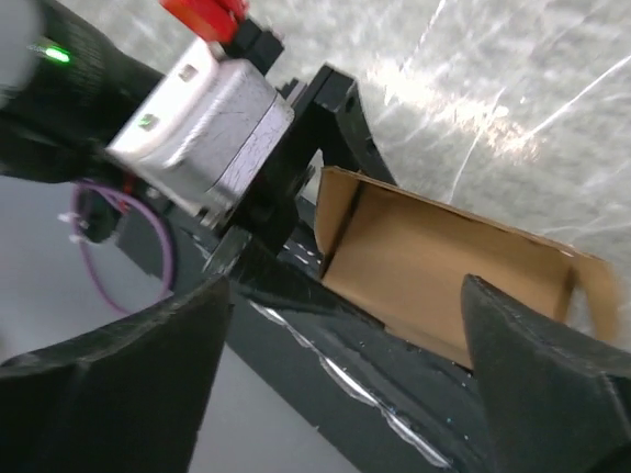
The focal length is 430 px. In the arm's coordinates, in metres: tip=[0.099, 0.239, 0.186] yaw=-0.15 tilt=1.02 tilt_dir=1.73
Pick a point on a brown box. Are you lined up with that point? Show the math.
Brown box: pixel (401, 250)
Where the gripper would land, going straight down: (403, 280)
Gap right in the image ≈ -0.002 m
Gap up in the image ≈ 0.014 m
Image right, in the arm's axes = (cos(yaw), sin(yaw)) = (cos(-0.15), sin(-0.15)) = (0.989, -0.149)
Image up, in the arm's axes = (-sin(yaw), cos(yaw)) = (0.149, 0.989)
Move = gap right · image right + gap up · image up = -0.002 · (0.989, -0.149) + 0.014 · (0.149, 0.989) = (0.000, 0.014) m
Goal = tip + move = (0.099, 0.239) + (0.000, 0.014) = (0.099, 0.253) m
Distance to move = √(0.000² + 0.014²) = 0.014 m
Lined up (within 0.02 m)? 0.014 < 0.02, so yes
